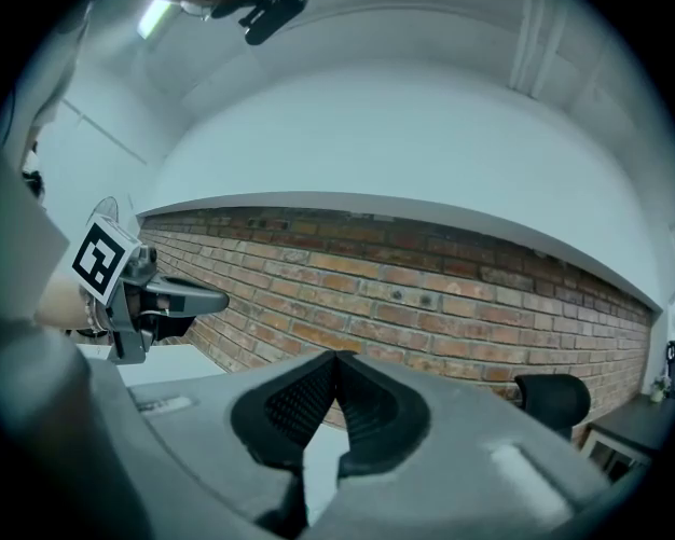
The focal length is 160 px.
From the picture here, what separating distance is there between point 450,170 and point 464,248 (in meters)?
0.244

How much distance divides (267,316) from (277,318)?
4.2 cm

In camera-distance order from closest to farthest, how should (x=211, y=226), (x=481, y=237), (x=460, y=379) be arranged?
(x=460, y=379)
(x=481, y=237)
(x=211, y=226)

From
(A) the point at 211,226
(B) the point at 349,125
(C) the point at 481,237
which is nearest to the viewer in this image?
(C) the point at 481,237

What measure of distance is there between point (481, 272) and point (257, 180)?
0.845m

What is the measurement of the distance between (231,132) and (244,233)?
0.850 metres

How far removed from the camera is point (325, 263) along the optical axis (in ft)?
1.780

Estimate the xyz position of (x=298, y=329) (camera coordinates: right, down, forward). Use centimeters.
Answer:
(-12.8, 19.3, 50.4)

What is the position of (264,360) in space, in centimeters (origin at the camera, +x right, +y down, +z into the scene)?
(-25.4, 31.8, 50.0)

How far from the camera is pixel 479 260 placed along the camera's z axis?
0.424m

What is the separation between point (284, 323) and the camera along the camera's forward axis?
52.0 centimetres

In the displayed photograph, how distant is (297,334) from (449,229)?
610mm

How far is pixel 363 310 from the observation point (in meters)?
0.475

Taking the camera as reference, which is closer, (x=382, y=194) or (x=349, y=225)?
(x=382, y=194)

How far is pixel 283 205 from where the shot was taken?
58.0cm

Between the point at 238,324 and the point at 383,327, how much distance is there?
20.84 inches

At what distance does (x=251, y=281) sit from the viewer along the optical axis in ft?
1.950

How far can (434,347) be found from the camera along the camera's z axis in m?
0.400

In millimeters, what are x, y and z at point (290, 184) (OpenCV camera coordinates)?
(-153, -279, 485)

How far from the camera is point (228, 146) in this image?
730 mm

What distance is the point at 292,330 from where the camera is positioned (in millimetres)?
507

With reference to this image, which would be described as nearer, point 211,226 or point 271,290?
point 271,290

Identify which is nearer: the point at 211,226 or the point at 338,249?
the point at 338,249
